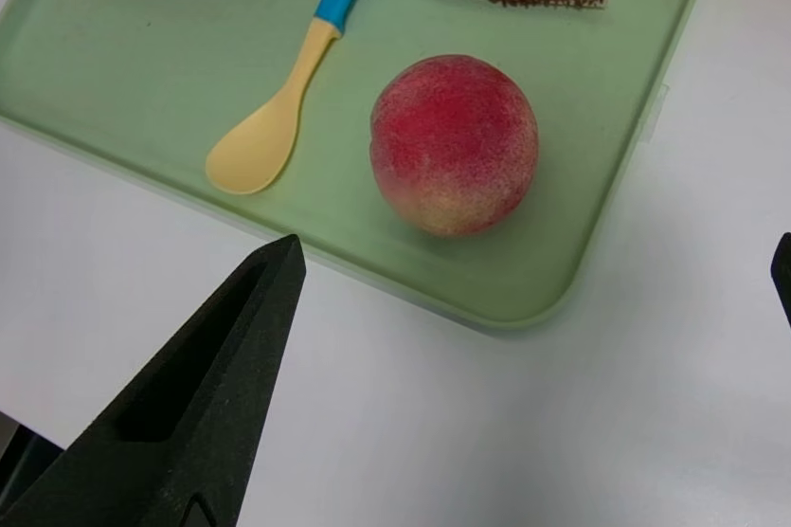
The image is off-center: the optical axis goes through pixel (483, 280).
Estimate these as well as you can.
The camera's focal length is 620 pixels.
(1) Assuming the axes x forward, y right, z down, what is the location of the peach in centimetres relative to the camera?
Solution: (23.2, -1.0, -5.9)
